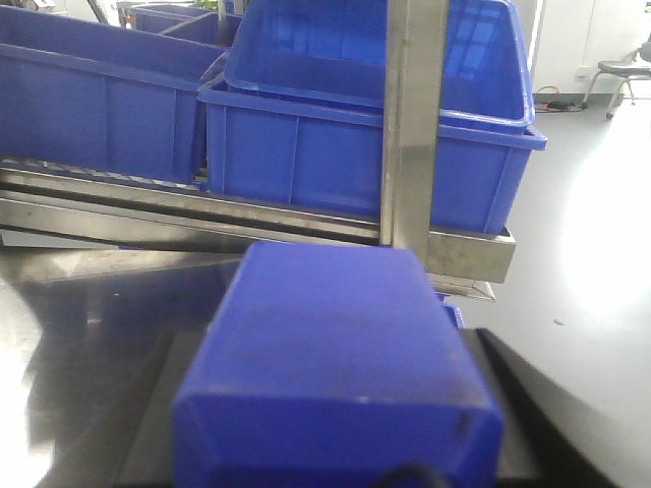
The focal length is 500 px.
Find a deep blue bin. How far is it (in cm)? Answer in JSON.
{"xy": [333, 375], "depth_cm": 7.3}
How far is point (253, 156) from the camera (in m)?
0.713
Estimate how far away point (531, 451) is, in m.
0.079
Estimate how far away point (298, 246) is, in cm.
11.7
